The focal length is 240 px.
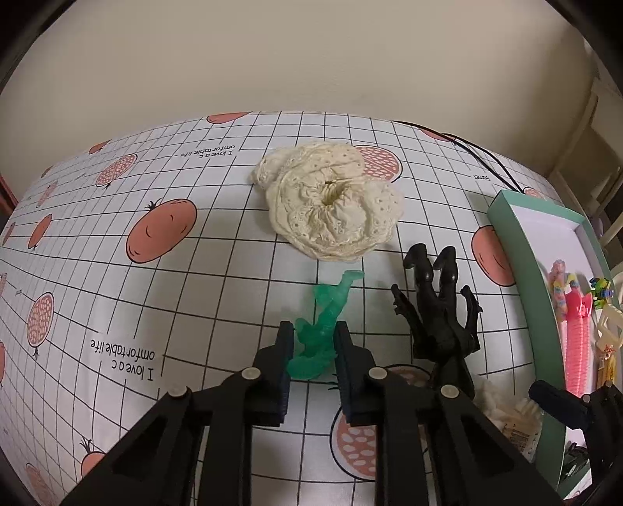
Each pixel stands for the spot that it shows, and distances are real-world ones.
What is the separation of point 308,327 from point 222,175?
0.528 feet

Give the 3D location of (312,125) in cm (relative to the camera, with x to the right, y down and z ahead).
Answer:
(0.3, -16.9, 24.8)

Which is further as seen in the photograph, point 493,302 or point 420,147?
point 420,147

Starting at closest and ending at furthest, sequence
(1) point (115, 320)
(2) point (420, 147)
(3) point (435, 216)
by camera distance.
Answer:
1. (1) point (115, 320)
2. (3) point (435, 216)
3. (2) point (420, 147)

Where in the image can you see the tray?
(518, 249)

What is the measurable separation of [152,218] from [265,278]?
4.85 inches

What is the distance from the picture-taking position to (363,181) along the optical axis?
0.14m

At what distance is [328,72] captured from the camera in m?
0.26

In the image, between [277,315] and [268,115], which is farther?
[268,115]

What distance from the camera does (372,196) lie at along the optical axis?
0.13m

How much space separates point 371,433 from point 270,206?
5.60 inches

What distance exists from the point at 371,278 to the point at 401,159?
0.15 metres

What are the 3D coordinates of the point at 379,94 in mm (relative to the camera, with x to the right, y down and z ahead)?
(107, -265, 283)

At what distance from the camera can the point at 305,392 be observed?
0.11 m

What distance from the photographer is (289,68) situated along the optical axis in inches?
10.21

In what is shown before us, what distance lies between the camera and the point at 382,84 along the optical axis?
0.27m

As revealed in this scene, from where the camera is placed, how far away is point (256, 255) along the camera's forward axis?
15.6 centimetres

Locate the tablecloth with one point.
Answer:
(163, 272)

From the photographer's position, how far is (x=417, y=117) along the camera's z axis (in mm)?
303
